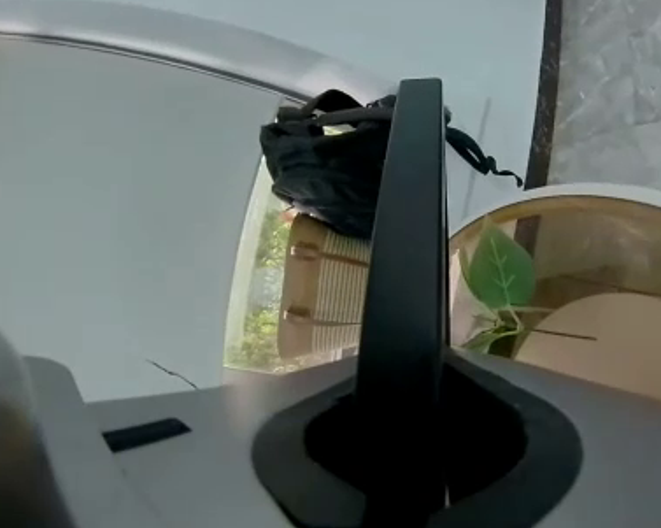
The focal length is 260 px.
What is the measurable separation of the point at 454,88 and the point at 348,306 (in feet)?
1.98

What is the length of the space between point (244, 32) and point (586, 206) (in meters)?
0.72

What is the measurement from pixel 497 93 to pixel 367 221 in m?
0.54

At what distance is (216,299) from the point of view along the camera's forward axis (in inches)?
31.17

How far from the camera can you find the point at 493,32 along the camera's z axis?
0.50 metres

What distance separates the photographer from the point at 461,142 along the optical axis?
0.49 metres

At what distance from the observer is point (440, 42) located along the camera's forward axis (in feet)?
1.63

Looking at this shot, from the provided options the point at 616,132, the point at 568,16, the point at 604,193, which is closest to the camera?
the point at 604,193

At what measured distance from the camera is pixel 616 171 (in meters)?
0.38

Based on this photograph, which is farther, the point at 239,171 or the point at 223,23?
the point at 239,171

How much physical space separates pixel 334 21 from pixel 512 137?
0.57 metres

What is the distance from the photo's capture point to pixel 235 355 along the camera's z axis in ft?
3.06

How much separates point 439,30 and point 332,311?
2.512 ft

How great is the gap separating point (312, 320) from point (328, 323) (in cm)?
3.7

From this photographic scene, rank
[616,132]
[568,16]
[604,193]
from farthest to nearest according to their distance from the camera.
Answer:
1. [568,16]
2. [616,132]
3. [604,193]

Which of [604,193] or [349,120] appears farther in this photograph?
[349,120]

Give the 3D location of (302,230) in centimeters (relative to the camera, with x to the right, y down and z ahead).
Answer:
(-6.7, -7.6, 64.2)

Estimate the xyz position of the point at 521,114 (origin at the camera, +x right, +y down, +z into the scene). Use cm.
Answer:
(53.1, -43.1, 55.2)

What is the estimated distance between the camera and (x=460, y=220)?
58.3cm

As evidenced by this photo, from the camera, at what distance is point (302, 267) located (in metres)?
0.64

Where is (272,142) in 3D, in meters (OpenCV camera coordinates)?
(-0.110, -0.204, 0.451)

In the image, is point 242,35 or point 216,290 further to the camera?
point 216,290

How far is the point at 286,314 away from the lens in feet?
2.09
